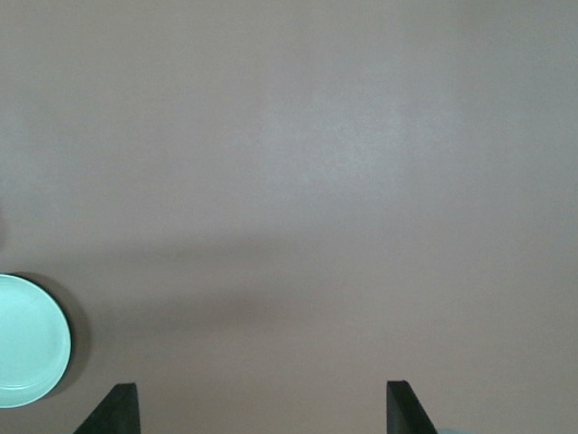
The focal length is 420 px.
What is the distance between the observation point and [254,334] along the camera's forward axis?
2.032 ft

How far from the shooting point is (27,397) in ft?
1.976

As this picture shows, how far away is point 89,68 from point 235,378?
49.1 centimetres

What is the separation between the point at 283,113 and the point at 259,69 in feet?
0.228

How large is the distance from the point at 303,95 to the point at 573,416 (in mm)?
636

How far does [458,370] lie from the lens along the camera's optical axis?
0.626m

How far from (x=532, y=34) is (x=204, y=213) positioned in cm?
52.6

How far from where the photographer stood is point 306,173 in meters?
0.604

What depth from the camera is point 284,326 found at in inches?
24.37

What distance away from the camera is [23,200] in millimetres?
603

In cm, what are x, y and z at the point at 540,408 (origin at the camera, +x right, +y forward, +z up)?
(38.8, 63.1, -29.5)

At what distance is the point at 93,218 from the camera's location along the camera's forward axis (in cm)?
60.6

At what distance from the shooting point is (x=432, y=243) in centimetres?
61.2

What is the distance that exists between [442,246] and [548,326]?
206 mm

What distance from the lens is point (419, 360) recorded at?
62.4 centimetres

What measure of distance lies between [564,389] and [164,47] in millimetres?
778

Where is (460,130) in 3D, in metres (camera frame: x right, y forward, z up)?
(0.244, 0.602, 0.123)

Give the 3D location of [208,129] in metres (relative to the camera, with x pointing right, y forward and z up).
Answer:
(-0.113, 0.599, 0.123)
